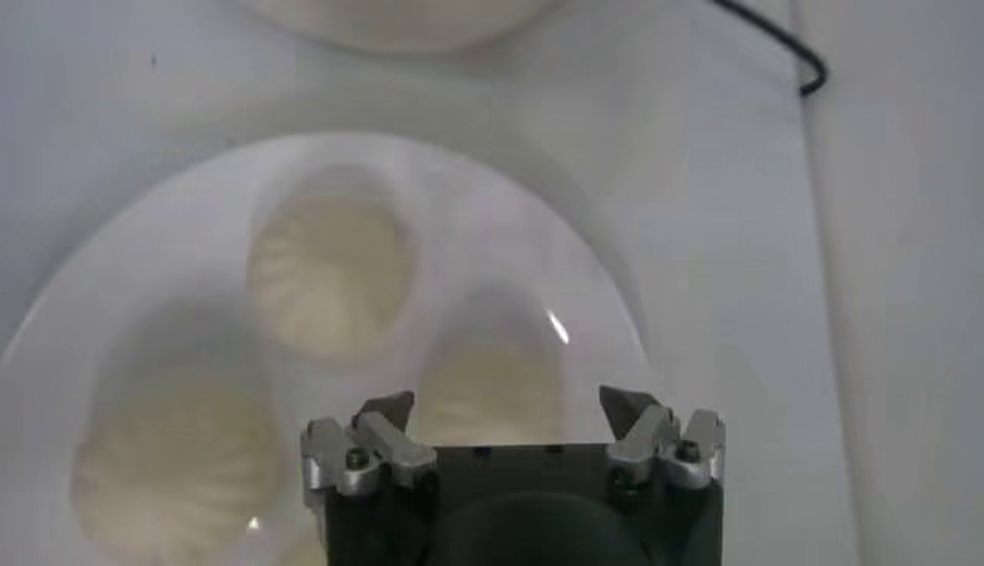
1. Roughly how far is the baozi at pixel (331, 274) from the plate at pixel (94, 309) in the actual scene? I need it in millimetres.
106 mm.
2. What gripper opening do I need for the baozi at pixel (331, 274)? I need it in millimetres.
84 mm.
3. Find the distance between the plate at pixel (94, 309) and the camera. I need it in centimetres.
23.0 cm.
